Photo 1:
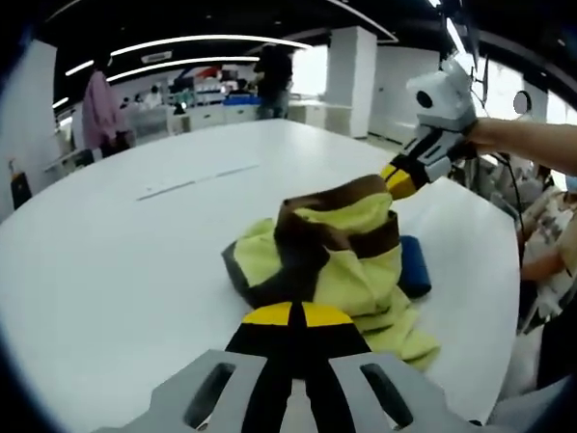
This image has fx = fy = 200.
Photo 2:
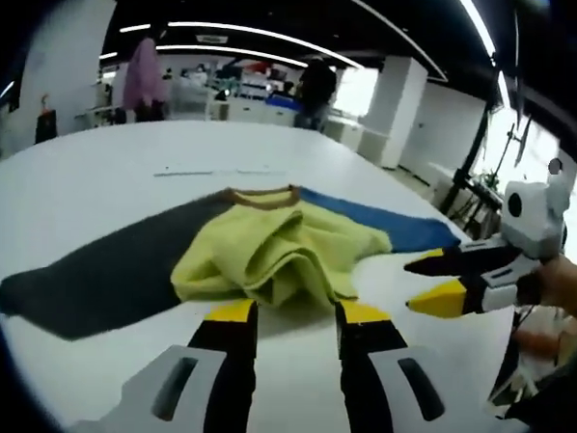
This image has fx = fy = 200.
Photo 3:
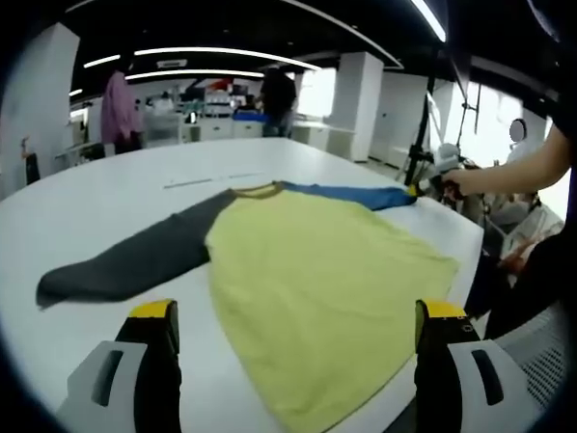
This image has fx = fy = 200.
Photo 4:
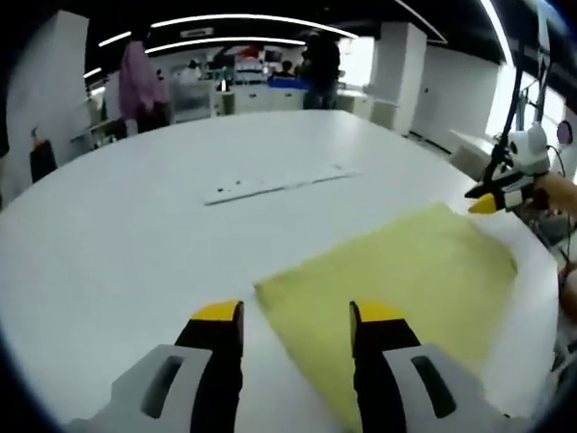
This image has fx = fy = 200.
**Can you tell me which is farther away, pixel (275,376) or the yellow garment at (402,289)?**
the yellow garment at (402,289)

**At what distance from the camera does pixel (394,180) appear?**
around 38.1cm

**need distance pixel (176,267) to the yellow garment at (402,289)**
around 25.0cm

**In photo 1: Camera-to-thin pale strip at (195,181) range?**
around 38.4cm

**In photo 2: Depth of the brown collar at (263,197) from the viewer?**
around 33.9cm

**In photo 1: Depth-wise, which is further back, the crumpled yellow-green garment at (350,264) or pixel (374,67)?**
pixel (374,67)

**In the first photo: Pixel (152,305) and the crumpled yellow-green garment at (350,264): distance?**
around 19.1cm

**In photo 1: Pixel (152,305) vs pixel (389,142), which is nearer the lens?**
pixel (152,305)

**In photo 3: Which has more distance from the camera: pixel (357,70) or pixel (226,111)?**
pixel (226,111)

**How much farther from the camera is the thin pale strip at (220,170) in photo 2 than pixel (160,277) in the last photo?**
21.1cm

